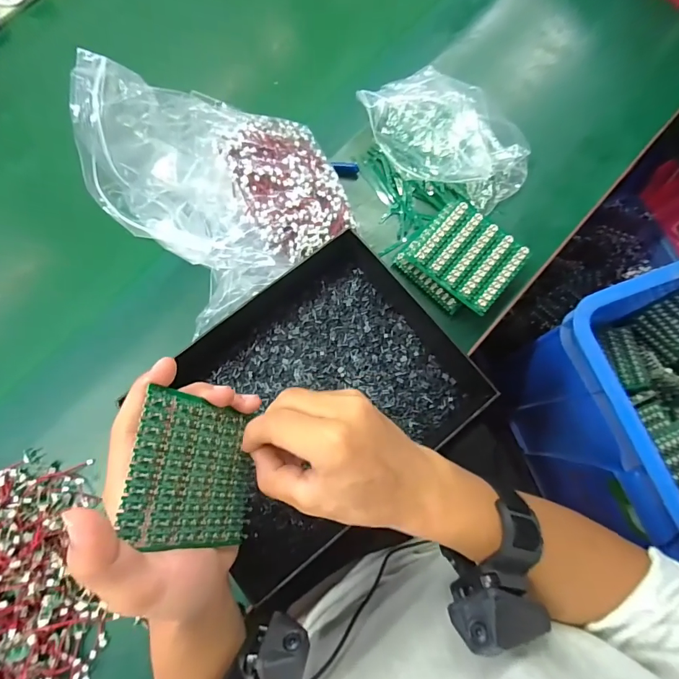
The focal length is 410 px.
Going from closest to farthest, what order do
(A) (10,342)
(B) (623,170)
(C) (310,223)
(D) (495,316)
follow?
(C) (310,223)
(D) (495,316)
(B) (623,170)
(A) (10,342)

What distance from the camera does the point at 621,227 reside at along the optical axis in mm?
852

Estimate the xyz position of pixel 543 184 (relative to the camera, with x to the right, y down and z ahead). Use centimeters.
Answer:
(22.5, -17.1, 44.6)

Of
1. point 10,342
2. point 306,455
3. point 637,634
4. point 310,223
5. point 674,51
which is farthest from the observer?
point 10,342

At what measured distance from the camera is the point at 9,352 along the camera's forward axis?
31.72 inches

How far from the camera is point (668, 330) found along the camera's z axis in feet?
1.875

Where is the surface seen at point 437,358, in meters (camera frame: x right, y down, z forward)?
(0.089, 0.017, 0.369)

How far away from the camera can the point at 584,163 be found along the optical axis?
1.490ft

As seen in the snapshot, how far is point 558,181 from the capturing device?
0.449 meters

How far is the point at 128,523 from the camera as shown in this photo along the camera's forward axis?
199 millimetres

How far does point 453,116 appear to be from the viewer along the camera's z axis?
17.18 inches

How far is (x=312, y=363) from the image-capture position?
0.365 meters

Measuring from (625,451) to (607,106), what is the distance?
0.404 m

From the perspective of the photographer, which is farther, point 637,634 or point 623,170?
point 623,170

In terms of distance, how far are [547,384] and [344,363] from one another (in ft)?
1.203

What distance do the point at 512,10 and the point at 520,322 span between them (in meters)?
0.492

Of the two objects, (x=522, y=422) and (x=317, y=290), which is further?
(x=522, y=422)

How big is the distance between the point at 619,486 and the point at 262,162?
524 millimetres

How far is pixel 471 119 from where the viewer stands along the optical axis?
0.432m

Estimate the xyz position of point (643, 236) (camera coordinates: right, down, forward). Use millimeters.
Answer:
(646, -219, 862)

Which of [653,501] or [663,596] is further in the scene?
[653,501]

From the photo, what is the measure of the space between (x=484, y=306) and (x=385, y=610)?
0.995 feet

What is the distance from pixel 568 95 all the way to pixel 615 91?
2.03 inches
